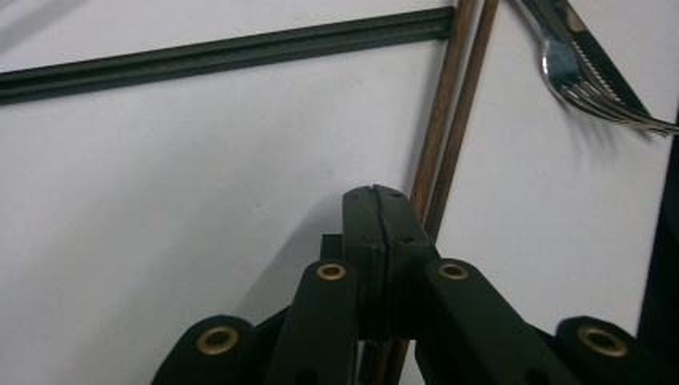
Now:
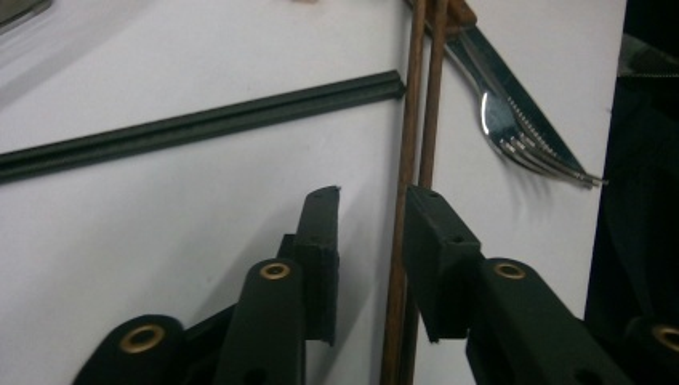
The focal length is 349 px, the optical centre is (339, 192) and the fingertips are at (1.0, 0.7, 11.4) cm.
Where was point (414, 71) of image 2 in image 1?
[463, 12]
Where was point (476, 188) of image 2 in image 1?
[534, 133]
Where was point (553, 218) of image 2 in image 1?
[617, 169]
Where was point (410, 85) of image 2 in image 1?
[458, 28]
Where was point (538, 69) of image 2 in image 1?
[605, 15]
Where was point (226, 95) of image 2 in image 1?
[273, 22]
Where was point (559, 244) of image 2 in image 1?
[623, 196]
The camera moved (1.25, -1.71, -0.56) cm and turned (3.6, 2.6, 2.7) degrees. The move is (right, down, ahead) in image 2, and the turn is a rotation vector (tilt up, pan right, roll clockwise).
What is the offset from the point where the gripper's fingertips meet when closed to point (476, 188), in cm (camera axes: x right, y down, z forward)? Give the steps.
In image 1: (534, 133)
Lens distortion: small
With the camera's turn undone = (534, 133) rotated by (-3.6, -2.6, -2.7) degrees = (510, 148)
Disparity in y = 148 - 188 = -40 px
Pixels from centre = 148 - 192 = -44 px
Depth = (focal length * move down - pixels from centre * move ahead) / disparity = (349 * (-1.71) - (-44) * (-0.56)) / (-40) = (-596.79 - 24.64) / (-40) = -621.43 / (-40) = 15.5 cm
Right of the camera = (x - centre x) * depth / focal length = (476 - 339) * 15.5 / 349 = 6.1 cm
Down from the camera = (y - centre y) * depth / focal length = (188 - 192) * 15.5 / 349 = -0.2 cm
From the fingertips = (right, down, depth) - fingertips = (6.1, -0.2, 15.5) - (1.0, 0.7, 11.4) = (5.1, -0.9, 4.1) cm
Would closing now pinch that exact spot? no
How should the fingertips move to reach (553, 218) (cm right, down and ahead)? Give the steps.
In image 1: (617, 169)
Lens distortion: small
With the camera's turn undone = (617, 169) rotated by (-3.6, -2.6, -2.7) degrees = (590, 179)
Disparity in y = 179 - 218 = -39 px
Pixels from centre = 179 - 192 = -13 px
Depth = (focal length * move down - pixels from centre * move ahead) / disparity = (349 * (-1.71) - (-13) * (-0.56)) / (-39) = (-596.79 - 7.28) / (-39) = -604.07 / (-39) = 15.5 cm
Right of the camera = (x - centre x) * depth / focal length = (553 - 339) * 15.5 / 349 = 9.5 cm
Down from the camera = (y - centre y) * depth / focal length = (218 - 192) * 15.5 / 349 = 1.2 cm
From the fingertips = (right, down, depth) - fingertips = (9.5, 1.2, 15.5) - (1.0, 0.7, 11.4) = (8.5, 0.5, 4.1) cm
Would closing now pinch that exact spot? no
